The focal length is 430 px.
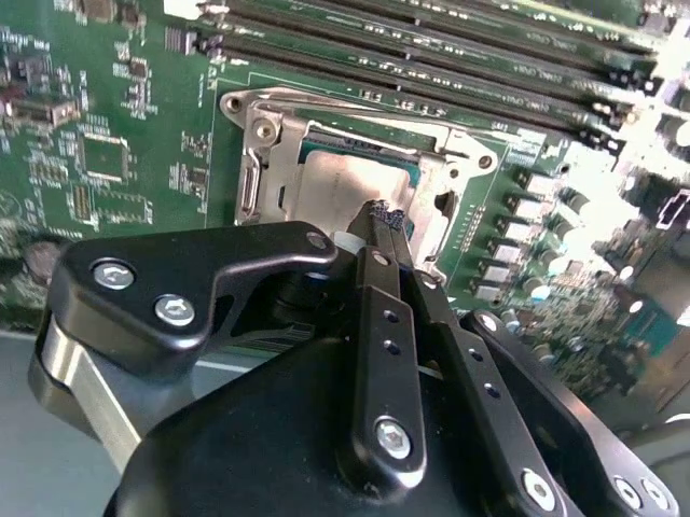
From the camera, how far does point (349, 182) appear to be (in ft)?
0.507

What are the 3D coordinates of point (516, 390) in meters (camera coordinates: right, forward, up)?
(0.042, 0.103, -0.032)

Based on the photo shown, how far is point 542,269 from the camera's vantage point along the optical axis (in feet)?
0.612

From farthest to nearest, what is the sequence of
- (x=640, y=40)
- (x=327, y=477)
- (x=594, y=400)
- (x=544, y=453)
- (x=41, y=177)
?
(x=594, y=400), (x=41, y=177), (x=640, y=40), (x=544, y=453), (x=327, y=477)

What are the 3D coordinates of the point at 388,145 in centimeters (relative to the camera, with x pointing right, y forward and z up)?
(1.5, 14.4, 3.7)

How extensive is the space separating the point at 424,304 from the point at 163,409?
0.068 metres

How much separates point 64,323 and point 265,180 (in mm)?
97

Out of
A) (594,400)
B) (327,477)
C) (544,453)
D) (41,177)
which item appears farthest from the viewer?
(594,400)

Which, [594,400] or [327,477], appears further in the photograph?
[594,400]

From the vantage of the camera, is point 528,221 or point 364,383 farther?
point 528,221

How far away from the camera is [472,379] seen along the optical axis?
0.276 feet

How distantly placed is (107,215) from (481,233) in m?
0.152

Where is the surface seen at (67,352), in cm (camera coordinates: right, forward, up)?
(-4.7, 7.2, -1.7)

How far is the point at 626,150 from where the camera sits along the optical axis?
0.461 ft

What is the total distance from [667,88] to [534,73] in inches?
1.56

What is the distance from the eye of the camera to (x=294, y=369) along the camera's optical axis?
0.252 ft

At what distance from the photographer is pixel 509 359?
10.7 centimetres

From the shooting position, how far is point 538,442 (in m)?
0.096

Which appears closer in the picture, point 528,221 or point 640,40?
point 640,40

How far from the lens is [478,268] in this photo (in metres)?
0.186

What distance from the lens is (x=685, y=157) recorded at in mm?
162

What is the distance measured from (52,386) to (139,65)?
0.355 feet

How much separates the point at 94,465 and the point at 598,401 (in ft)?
0.787
